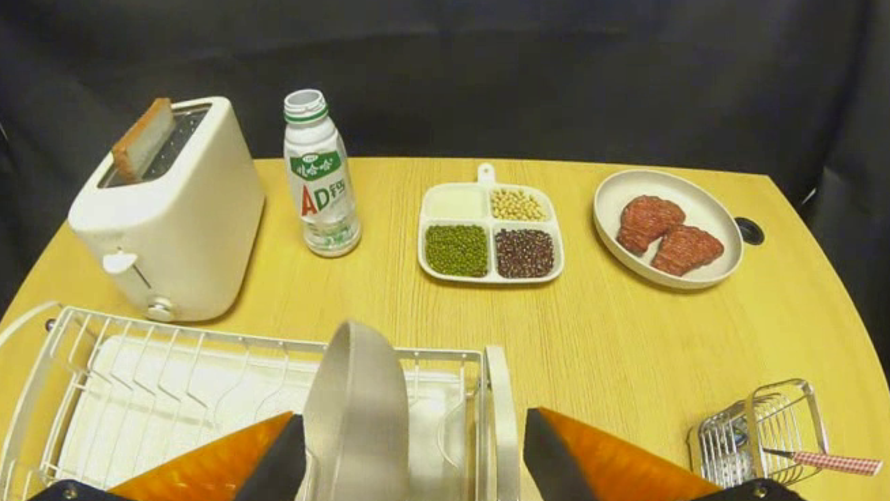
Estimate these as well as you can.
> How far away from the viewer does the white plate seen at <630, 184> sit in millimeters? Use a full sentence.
The white plate seen at <630, 184> lies at roughly 564 mm from the camera.
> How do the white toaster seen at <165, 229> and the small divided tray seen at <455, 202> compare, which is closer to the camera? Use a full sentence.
Measured from the camera, the closer of the white toaster seen at <165, 229> and the small divided tray seen at <455, 202> is the white toaster.
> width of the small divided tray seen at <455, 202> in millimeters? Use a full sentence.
The real-world width of the small divided tray seen at <455, 202> is close to 163 mm.
